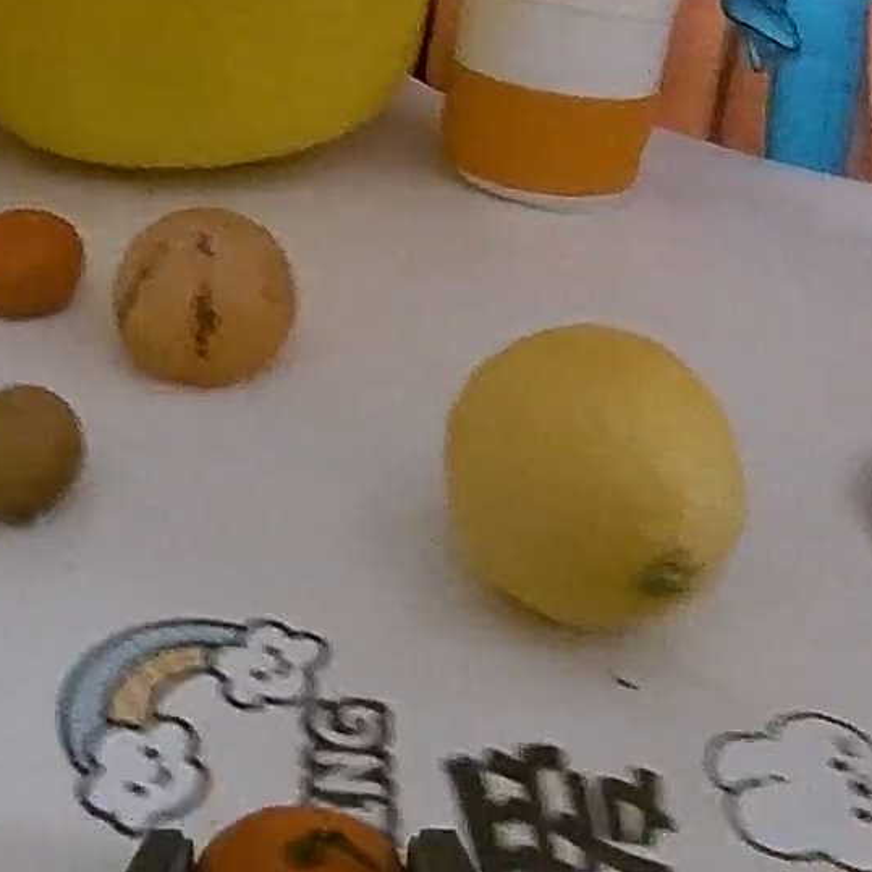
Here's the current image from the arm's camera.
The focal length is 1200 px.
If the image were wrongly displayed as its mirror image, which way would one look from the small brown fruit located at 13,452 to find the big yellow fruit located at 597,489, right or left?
left
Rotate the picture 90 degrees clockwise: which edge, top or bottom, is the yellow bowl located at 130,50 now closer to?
top
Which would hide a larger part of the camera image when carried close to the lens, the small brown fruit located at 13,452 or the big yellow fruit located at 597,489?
the big yellow fruit
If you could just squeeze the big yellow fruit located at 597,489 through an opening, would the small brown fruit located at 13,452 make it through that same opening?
yes
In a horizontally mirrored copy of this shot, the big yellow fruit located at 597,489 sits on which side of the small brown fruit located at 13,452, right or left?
left
